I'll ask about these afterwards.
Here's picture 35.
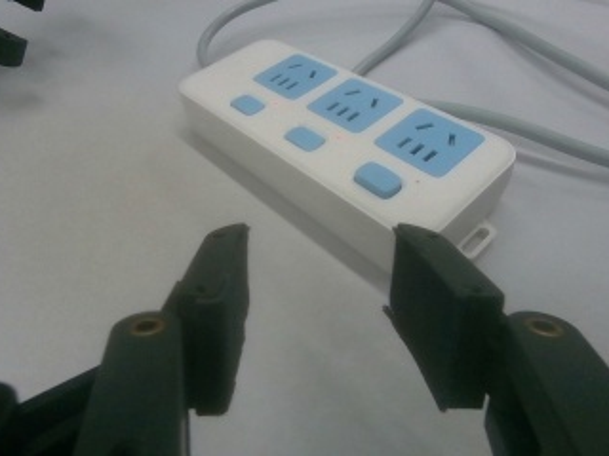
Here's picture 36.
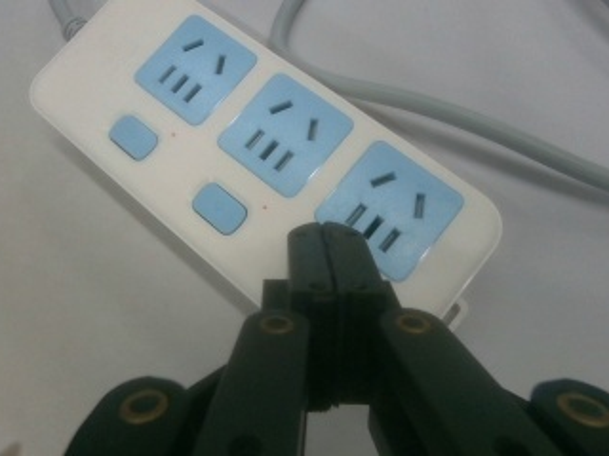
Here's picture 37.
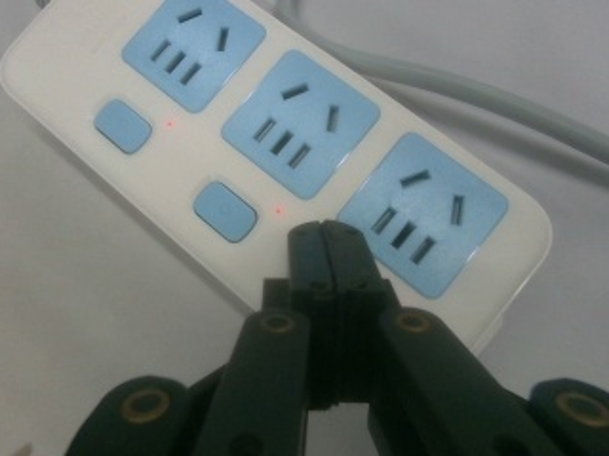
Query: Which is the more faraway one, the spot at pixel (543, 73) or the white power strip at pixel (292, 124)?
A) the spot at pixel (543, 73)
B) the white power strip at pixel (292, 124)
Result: A
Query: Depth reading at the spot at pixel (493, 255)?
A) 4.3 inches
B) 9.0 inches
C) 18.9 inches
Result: A
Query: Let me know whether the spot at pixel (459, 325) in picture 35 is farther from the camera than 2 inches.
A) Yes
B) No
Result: A
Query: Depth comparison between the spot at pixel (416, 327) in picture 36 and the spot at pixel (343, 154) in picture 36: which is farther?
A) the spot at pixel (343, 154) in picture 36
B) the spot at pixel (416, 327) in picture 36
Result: A
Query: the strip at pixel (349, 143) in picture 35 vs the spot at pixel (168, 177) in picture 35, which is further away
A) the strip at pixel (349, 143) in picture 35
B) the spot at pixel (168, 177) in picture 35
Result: B
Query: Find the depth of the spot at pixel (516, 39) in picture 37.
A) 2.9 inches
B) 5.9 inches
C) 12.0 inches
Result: B
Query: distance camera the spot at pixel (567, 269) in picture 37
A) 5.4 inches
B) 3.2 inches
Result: A
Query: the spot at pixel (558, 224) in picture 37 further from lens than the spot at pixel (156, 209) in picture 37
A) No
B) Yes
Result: B
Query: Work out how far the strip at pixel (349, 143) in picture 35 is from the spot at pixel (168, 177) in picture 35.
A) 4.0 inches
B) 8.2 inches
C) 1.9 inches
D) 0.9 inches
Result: A
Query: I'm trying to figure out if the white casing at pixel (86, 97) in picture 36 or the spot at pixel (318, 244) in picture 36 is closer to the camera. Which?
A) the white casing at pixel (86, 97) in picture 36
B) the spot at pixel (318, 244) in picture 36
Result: B
